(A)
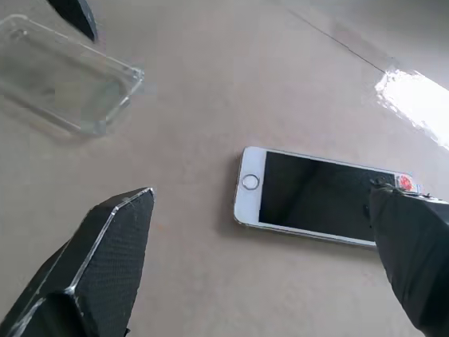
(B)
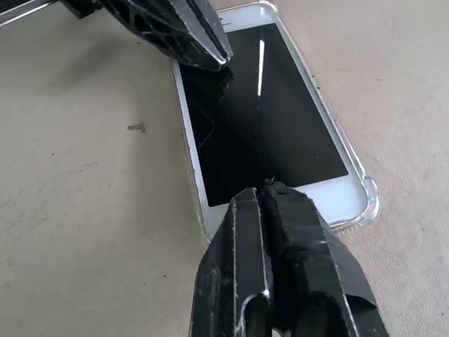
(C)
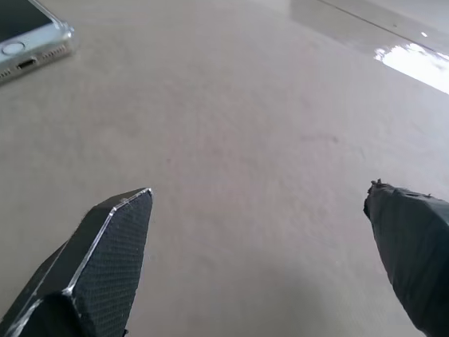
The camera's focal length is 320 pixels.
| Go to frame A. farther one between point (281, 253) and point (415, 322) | point (281, 253) |
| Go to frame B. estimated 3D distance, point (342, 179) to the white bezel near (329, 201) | 1cm |
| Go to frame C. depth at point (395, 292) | 8cm |
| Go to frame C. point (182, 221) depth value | 12cm |
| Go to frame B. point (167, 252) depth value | 11cm |
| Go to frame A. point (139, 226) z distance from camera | 9cm |
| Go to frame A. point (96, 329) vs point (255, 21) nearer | point (96, 329) |
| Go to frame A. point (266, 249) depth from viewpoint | 19cm |
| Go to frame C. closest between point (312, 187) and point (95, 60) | point (312, 187) |
